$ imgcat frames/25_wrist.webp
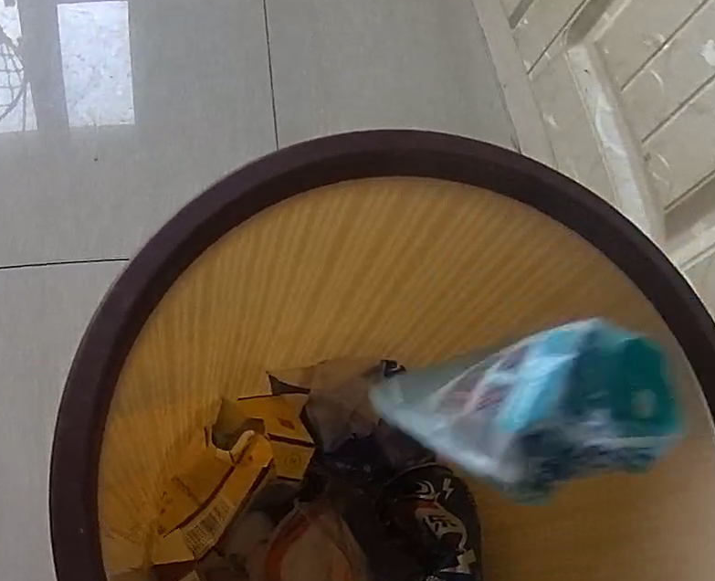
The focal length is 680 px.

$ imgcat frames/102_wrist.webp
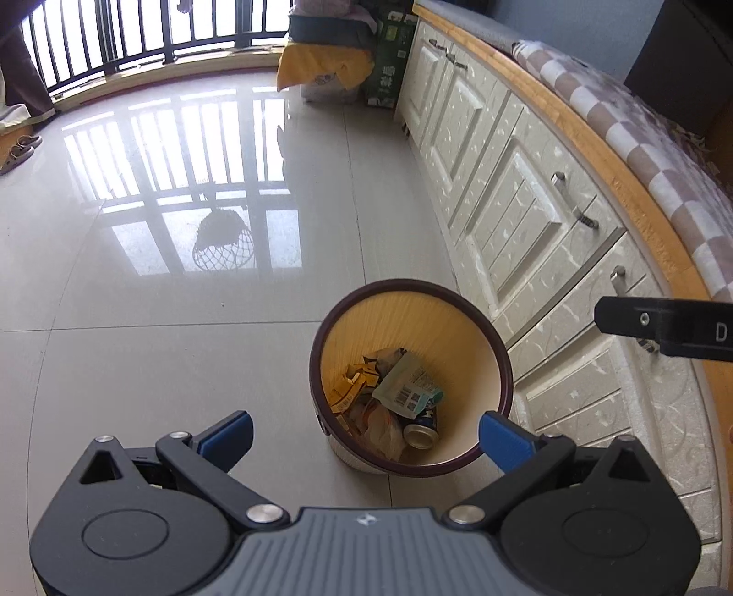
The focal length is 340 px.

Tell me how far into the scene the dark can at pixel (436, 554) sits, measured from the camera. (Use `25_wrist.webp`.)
Around 34.0 centimetres
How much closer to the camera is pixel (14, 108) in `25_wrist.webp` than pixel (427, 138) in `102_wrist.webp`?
36.2 centimetres
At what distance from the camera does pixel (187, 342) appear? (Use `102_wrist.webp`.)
Around 62.9 centimetres
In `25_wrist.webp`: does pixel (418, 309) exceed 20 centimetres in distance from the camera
Yes
